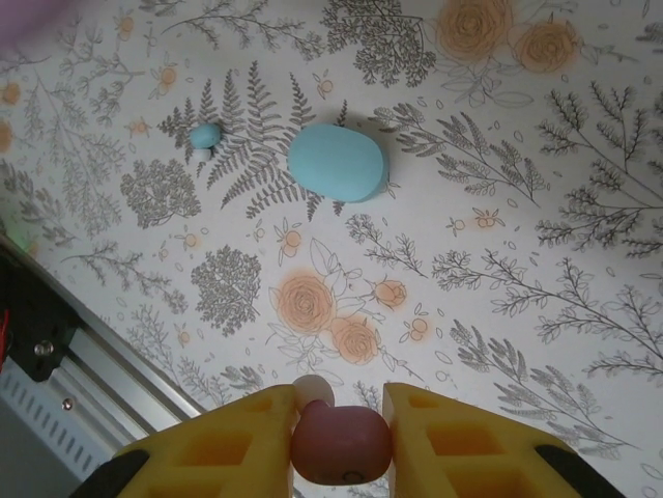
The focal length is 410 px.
Prompt: Can you estimate how wide the tiny teal earbud actually is? Use a full sentence.
Response: The breadth of the tiny teal earbud is about 2.1 cm.

Prompt: What distance is there between the tiny teal earbud at pixel [204, 135] and the closed teal case at pixel [337, 163]? Reply in plain English.
Response: Straight-line distance, the tiny teal earbud to the closed teal case: 10.4 cm.

Prompt: Which would the camera see as farther away: the closed teal case or the tiny teal earbud? Use a full sentence.
Response: Seen from the camera, of the closed teal case and the tiny teal earbud the further one is the tiny teal earbud.

Prompt: Estimate the camera's range to the metal rail. Use a full sentence.
Response: From the viewpoint of this photo, the metal rail is 33.1 cm away.

